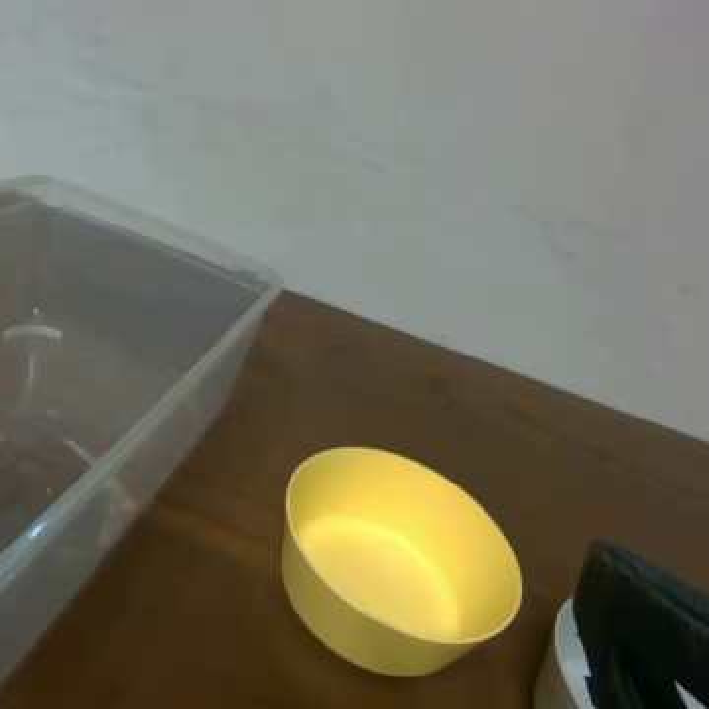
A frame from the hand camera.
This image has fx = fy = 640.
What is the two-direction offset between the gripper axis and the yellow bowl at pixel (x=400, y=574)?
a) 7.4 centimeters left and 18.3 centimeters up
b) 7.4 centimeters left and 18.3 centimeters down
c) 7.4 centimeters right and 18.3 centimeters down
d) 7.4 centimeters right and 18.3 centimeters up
c
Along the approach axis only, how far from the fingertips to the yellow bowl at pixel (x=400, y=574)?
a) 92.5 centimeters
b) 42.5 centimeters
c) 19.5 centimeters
c
